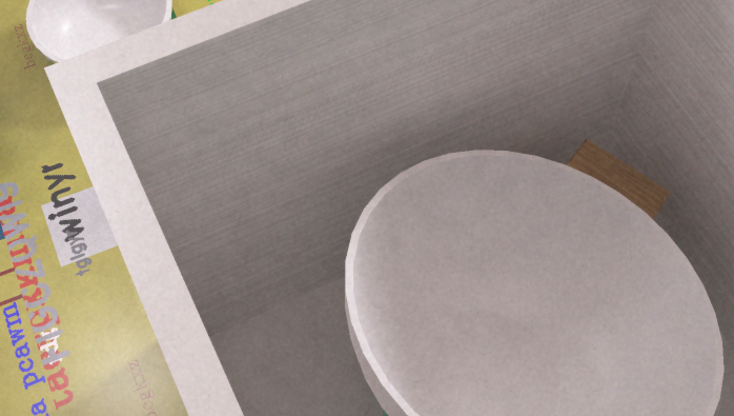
- less depth (the spot at (522, 204) vs the bowl seen at (95, 6)): The spot at (522, 204).
- the spot at (349, 205) z-depth: 0.476 metres.
- the spot at (716, 130) depth from viewpoint: 0.447 metres.
- camera depth of the spot at (364, 292): 0.417 metres.
- the spot at (674, 399) vs the spot at (640, 74) farther: The spot at (640, 74).
- the spot at (317, 318) depth estimate: 0.524 metres.
